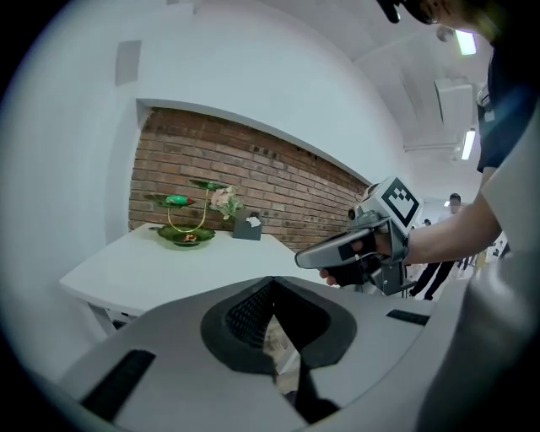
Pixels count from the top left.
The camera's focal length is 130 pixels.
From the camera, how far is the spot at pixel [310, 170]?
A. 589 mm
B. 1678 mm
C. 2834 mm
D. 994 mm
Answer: D.
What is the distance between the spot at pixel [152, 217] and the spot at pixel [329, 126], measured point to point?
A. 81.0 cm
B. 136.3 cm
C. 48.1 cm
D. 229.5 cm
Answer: B.
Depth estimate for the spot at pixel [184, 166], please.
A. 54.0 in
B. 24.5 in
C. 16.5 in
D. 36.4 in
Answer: B.
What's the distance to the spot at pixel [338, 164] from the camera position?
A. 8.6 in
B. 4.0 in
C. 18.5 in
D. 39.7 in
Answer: D.
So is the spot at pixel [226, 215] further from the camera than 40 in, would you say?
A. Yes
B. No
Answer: B.
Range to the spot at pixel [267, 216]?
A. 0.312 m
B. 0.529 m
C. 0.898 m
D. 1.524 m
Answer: C.
